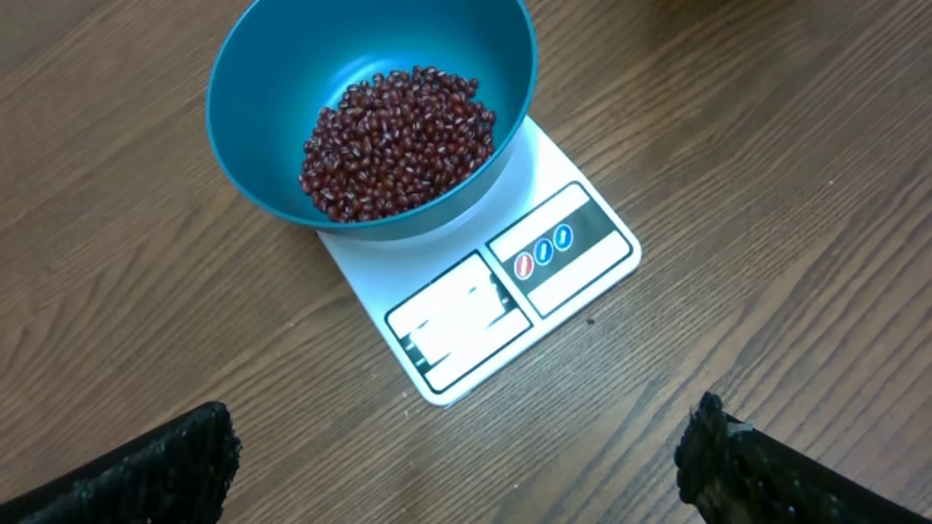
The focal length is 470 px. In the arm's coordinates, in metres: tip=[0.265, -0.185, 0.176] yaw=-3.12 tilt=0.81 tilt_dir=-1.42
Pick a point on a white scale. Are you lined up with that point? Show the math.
White scale: at (561, 256)
Spot straight below the gripper: (508, 434)
Gap right in the image ≈ 0.033 m
Gap up in the image ≈ 0.097 m
Image right, in the arm's axes = (cos(yaw), sin(yaw)) = (cos(-3.12), sin(-3.12)) = (-1.000, -0.022)
Image up, in the arm's axes = (-sin(yaw), cos(yaw)) = (0.022, -1.000)
Move = gap right × image right + gap up × image up = 0.033 × (-1.000, -0.022) + 0.097 × (0.022, -1.000) = (-0.031, -0.098) m
Goal = tip + move = (0.265, -0.185) + (-0.031, -0.098) = (0.234, -0.283) m
Length of the move = √((-0.031)² + (-0.098)²) = 0.103 m
Lined up (within 0.02 m)? 0.103 ≥ 0.02, so no
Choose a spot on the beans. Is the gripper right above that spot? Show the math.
Beans: at (393, 137)
Spot straight below the gripper: (508, 434)
Gap right in the image ≈ -0.059 m
Gap up in the image ≈ 0.159 m
Image right, in the arm's axes = (cos(yaw), sin(yaw)) = (cos(-3.12), sin(-3.12)) = (-1.000, -0.022)
Image up, in the arm's axes = (-sin(yaw), cos(yaw)) = (0.022, -1.000)
Move = gap right × image right + gap up × image up = -0.059 × (-1.000, -0.022) + 0.159 × (0.022, -1.000) = (0.062, -0.158) m
Goal = tip + move = (0.265, -0.185) + (0.062, -0.158) = (0.327, -0.343) m
Length of the move = √(0.062² + (-0.158)²) = 0.170 m
Lined up (within 0.02 m)? 0.170 ≥ 0.02, so no
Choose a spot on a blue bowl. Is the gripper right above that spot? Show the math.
Blue bowl: at (264, 66)
Spot straight below the gripper: (508, 434)
Gap right in the image ≈ -0.128 m
Gap up in the image ≈ 0.194 m
Image right, in the arm's axes = (cos(yaw), sin(yaw)) = (cos(-3.12), sin(-3.12)) = (-1.000, -0.022)
Image up, in the arm's axes = (-sin(yaw), cos(yaw)) = (0.022, -1.000)
Move = gap right × image right + gap up × image up = -0.128 × (-1.000, -0.022) + 0.194 × (0.022, -1.000) = (0.132, -0.191) m
Goal = tip + move = (0.265, -0.185) + (0.132, -0.191) = (0.397, -0.376) m
Length of the move = √(0.132² + (-0.191)²) = 0.232 m
Lined up (within 0.02 m)? 0.232 ≥ 0.02, so no
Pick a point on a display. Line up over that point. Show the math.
Display: at (455, 319)
Spot straight below the gripper: (508, 434)
Gap right in the image ≈ -0.029 m
Gap up in the image ≈ 0.062 m
Image right, in the arm's axes = (cos(yaw), sin(yaw)) = (cos(-3.12), sin(-3.12)) = (-1.000, -0.022)
Image up, in the arm's axes = (-sin(yaw), cos(yaw)) = (0.022, -1.000)
Move = gap right × image right + gap up × image up = -0.029 × (-1.000, -0.022) + 0.062 × (0.022, -1.000) = (0.030, -0.061) m
Goal = tip + move = (0.265, -0.185) + (0.030, -0.061) = (0.295, -0.246) m
Length of the move = √(0.030² + (-0.061)²) = 0.068 m
Lined up before moving (within 0.02 m)? 0.068 ≥ 0.02, so no
